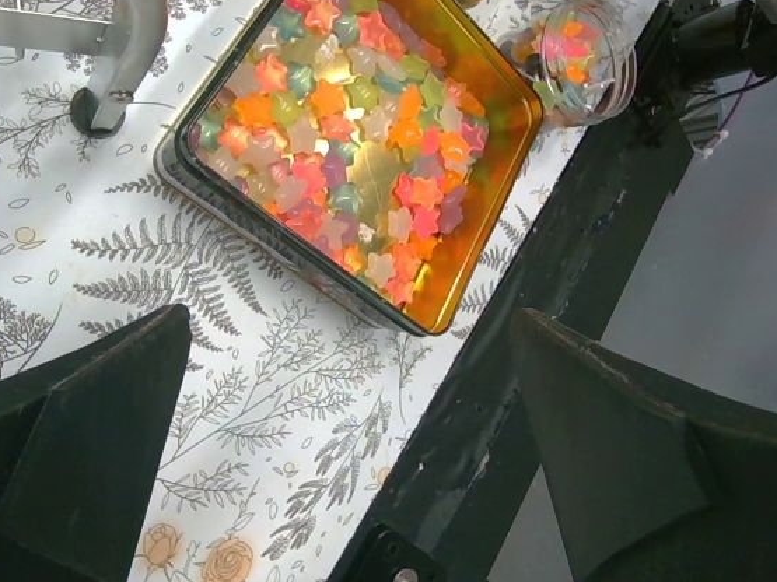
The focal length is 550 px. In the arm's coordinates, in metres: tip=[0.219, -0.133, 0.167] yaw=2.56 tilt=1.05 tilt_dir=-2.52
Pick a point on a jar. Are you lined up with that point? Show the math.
Jar: pixel (576, 55)
Going straight down, the gripper lands at: (190, 306)
Gap right in the image ≈ 0.242 m
Gap up in the image ≈ 0.171 m
Image right, in the arm's axes = (cos(yaw), sin(yaw)) = (cos(2.56), sin(2.56)) = (-0.836, 0.549)
Image up, in the arm's axes = (-sin(yaw), cos(yaw)) = (-0.549, -0.836)
Move = gap right * image right + gap up * image up = 0.242 * (-0.836, 0.549) + 0.171 * (-0.549, -0.836) = (-0.296, -0.010) m
Target = tip + move = (0.219, -0.133) + (-0.296, -0.010) = (-0.077, -0.143) m
Distance to move = sqrt((-0.296)^2 + (-0.010)^2) = 0.296 m
Lined up (within 0.02 m)? 0.296 >= 0.02, so no
